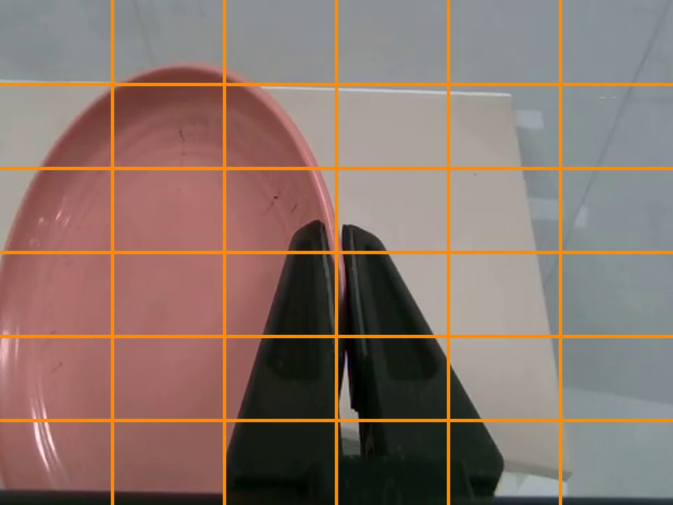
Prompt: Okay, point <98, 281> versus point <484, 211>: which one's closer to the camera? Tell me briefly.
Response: Should be point <98, 281>.

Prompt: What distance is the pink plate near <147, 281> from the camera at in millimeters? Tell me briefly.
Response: About 193 mm.

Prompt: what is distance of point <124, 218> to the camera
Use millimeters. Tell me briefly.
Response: Approximately 204 mm.

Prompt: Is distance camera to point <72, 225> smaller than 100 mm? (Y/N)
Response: N

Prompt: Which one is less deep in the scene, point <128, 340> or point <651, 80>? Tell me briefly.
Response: Point <128, 340> is closest.

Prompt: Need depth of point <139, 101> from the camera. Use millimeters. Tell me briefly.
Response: The camera is 192 mm from point <139, 101>.

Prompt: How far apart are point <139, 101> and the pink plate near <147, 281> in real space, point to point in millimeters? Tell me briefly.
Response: It comes to 78 mm.

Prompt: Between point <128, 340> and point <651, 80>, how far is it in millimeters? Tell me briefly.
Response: It's about 737 mm.

